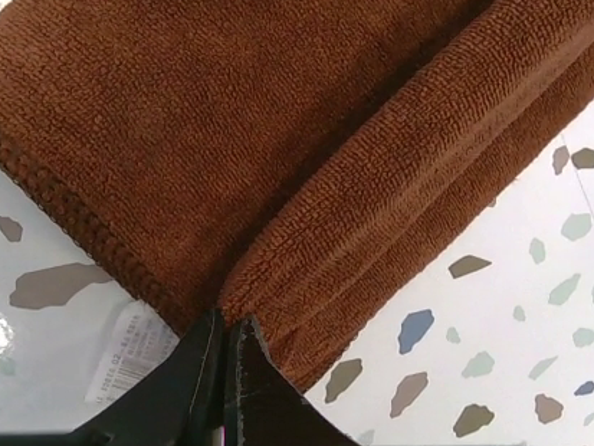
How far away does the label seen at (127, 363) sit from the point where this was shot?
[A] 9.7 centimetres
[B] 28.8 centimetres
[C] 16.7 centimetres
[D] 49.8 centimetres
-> C
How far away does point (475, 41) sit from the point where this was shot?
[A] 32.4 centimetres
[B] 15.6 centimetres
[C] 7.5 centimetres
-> B
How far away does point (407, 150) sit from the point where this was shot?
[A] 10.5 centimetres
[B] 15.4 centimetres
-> B
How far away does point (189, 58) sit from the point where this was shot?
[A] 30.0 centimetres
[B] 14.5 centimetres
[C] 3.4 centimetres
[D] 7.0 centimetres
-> B
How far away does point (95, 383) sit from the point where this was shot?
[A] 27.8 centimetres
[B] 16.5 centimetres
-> B
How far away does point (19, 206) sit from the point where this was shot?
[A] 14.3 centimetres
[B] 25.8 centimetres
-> A
